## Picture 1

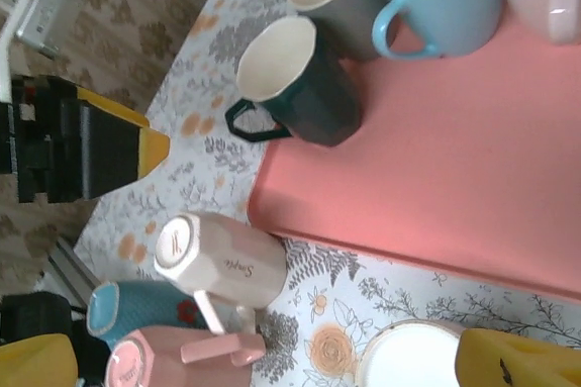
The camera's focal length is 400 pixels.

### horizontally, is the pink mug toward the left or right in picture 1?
left

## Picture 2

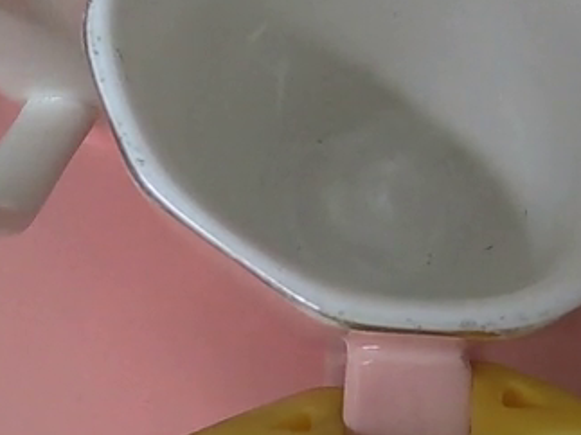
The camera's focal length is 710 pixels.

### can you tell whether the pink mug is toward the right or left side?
right

